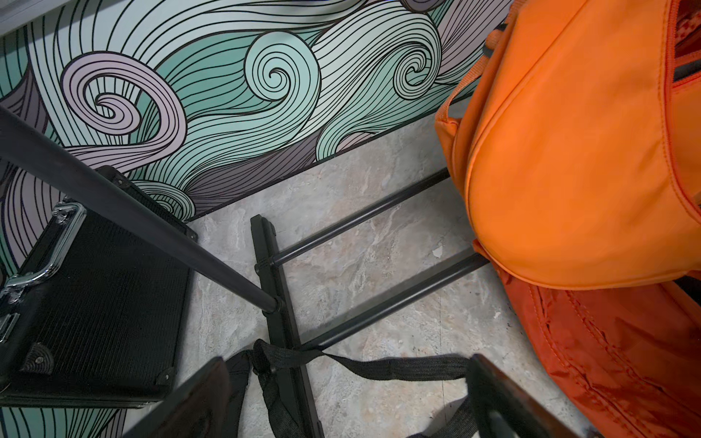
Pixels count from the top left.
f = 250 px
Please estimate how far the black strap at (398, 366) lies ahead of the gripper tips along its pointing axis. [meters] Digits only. 0.149
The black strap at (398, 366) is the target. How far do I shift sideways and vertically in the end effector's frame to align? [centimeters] 7.0 to the right, 21.7 down
